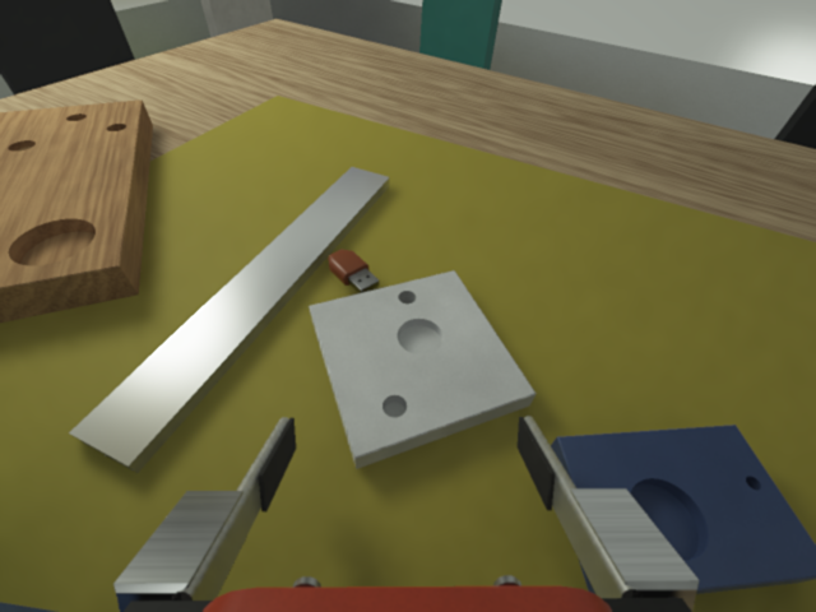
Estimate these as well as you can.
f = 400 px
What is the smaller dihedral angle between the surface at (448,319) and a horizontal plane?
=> Approx. 0°
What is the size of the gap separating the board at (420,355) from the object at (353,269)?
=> Approx. 0.2 in
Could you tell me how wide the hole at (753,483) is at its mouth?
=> Approx. 0.2 in
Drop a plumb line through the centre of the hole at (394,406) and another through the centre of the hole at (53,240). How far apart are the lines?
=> Approx. 7.6 in
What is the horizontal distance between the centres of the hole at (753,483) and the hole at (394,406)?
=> Approx. 5.1 in
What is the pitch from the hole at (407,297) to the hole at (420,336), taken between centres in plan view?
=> Approx. 1.0 in
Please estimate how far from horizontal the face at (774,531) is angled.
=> Approx. 0°
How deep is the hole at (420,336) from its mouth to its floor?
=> Approx. 0.2 in
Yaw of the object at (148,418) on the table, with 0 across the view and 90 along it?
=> Approx. 66°
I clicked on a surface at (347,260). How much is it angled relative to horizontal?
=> Approx. 1°
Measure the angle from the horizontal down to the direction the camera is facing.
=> Approx. 48°
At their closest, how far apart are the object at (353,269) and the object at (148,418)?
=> Approx. 0.2 in
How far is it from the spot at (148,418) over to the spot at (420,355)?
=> Approx. 4.4 in
